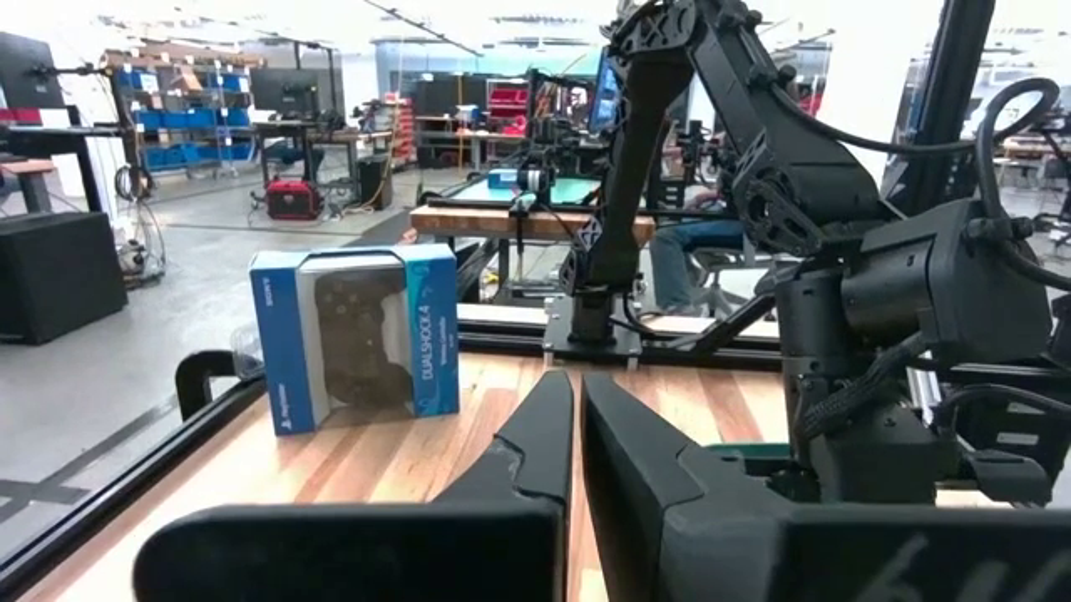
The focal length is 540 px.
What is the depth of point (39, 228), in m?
2.33
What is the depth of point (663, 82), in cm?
51.3
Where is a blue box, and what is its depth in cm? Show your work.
Pixel: (355, 303)
Edge pixels: (260, 343), (455, 334)
Size in the image = √((455 − 260)² + (343 − 334)²) = 195 px
Real size ≈ 17.5 cm
Distance = focal length × real size / size in the image = 540 × 17.5 / 195 = 48.5 cm
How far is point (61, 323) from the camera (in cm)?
244.1
